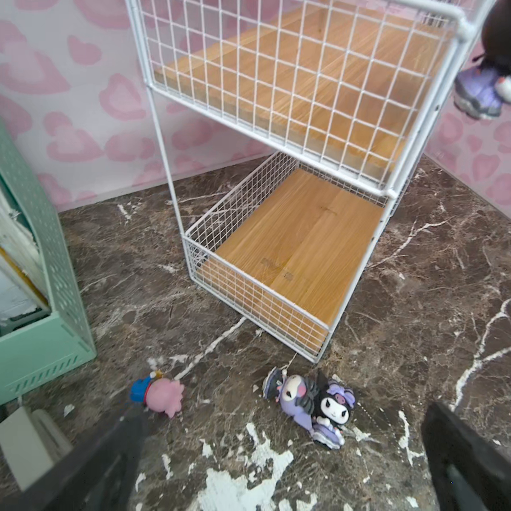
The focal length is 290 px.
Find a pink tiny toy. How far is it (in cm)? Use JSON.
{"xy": [159, 392], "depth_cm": 28.6}
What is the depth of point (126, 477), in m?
0.08
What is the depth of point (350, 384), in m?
0.34
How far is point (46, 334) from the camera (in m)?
0.26
